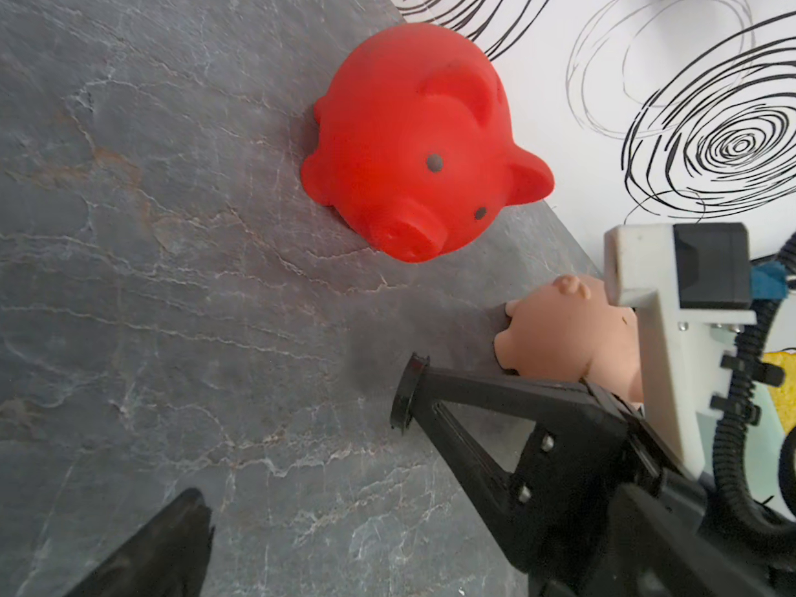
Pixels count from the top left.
Question: how far till the fingertips are even with the red piggy bank at x=419, y=166
Report lengths in inches. Return JSON.
Answer: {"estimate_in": 5}

Question: In the wrist-mounted camera's frame, is an up or a down shift needed to point at the red piggy bank at x=419, y=166? Return JSON.
Answer: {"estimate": "up"}

Question: whats the distance gripper tips -> the pale pink piggy bank at x=570, y=339
Report lengths in inches. Return JSON.
Answer: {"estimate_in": 10}

